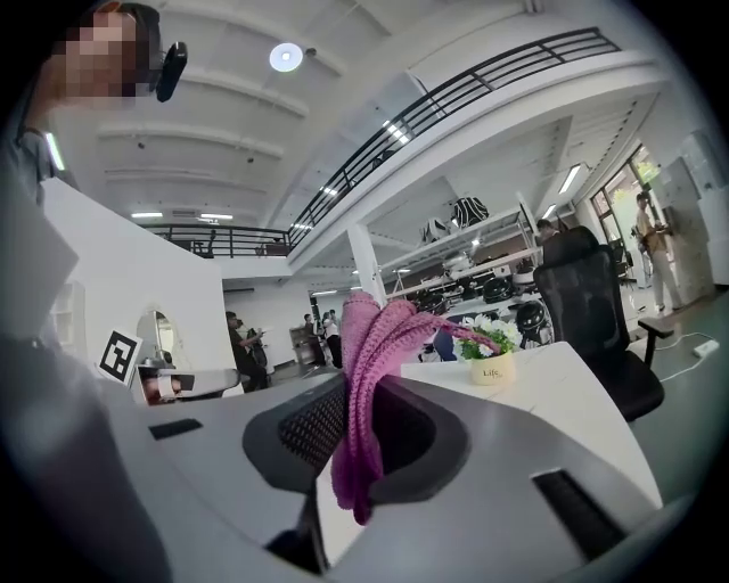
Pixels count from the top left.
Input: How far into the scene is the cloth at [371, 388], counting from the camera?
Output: 9 centimetres.
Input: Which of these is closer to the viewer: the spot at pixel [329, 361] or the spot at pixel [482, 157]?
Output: The spot at pixel [482, 157] is nearer.
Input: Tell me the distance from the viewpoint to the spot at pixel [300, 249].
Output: 360 centimetres or so.
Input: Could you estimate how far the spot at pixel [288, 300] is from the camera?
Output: Around 479 centimetres.
